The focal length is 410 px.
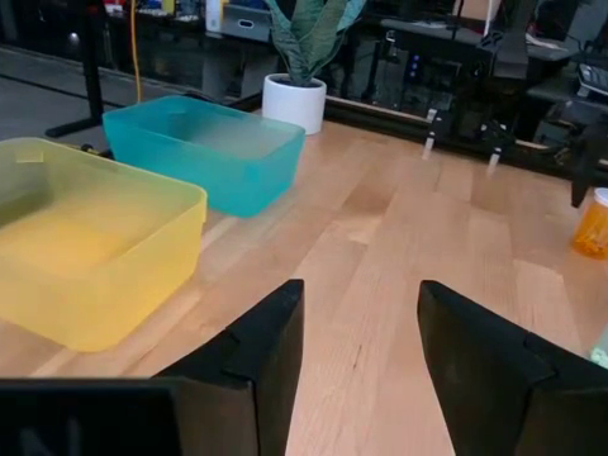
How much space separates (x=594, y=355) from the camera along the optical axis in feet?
0.96

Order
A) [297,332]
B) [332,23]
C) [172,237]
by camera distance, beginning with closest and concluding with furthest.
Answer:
[297,332]
[172,237]
[332,23]

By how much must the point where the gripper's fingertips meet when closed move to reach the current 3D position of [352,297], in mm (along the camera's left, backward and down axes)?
(-24, -218, 35)

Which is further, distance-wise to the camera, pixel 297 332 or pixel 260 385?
pixel 297 332

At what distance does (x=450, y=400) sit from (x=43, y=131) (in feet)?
9.76

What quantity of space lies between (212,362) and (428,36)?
119.1cm

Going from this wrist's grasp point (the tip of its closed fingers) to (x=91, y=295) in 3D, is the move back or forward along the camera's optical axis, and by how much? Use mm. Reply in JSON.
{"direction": "forward", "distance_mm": 114}

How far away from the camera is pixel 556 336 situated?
31.4cm

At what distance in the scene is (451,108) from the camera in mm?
663

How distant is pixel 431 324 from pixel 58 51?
435.5cm

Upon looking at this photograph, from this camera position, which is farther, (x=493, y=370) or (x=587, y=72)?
(x=587, y=72)

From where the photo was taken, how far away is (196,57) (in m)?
3.14

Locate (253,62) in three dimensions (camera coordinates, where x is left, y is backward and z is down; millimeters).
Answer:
(248, -2063, -825)

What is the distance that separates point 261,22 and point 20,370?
1.86m

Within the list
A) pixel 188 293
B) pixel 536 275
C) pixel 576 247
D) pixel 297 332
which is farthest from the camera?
pixel 576 247

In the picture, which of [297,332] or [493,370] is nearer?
[493,370]

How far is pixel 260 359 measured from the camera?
0.216 feet

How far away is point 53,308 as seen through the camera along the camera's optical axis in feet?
0.76

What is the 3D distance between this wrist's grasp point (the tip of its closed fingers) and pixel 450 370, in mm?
32

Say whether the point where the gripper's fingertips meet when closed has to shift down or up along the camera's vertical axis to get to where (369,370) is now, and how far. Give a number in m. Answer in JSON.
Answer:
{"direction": "down", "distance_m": 0.073}

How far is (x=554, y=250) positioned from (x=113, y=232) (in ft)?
1.46

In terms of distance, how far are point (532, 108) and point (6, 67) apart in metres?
4.04

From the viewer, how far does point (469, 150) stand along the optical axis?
66.1 cm

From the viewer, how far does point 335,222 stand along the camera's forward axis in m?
0.43

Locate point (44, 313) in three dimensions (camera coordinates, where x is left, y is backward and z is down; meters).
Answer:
(0.149, -0.241, 0.049)

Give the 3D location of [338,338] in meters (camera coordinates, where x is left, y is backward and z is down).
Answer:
(-0.025, -0.286, 0.078)

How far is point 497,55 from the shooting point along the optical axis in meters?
0.58
